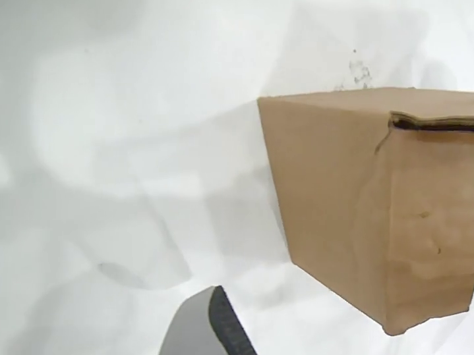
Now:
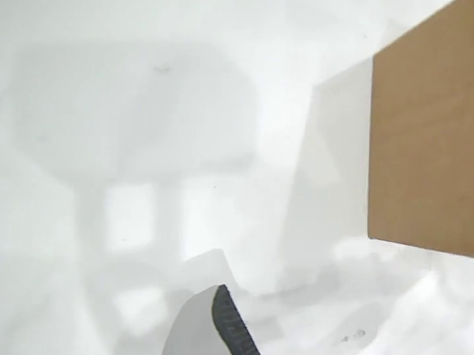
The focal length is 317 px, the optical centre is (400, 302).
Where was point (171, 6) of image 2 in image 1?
out of view
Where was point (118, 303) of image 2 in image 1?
out of view
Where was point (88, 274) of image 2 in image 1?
out of view
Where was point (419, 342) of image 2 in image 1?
out of view
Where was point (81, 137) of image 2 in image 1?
out of view
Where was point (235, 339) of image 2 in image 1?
on the gripper
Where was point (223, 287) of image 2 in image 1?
on the gripper
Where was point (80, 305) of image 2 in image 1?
out of view
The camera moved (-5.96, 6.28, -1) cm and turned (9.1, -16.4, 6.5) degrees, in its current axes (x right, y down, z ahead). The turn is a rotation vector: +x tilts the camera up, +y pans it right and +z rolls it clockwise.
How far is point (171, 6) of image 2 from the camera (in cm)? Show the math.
Match in image 1: out of view, so can't triangulate
Estimated depth ≈ 9.3 cm
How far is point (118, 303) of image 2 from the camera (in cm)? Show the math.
Match in image 1: out of view, so can't triangulate
Estimated depth ≈ 10.7 cm
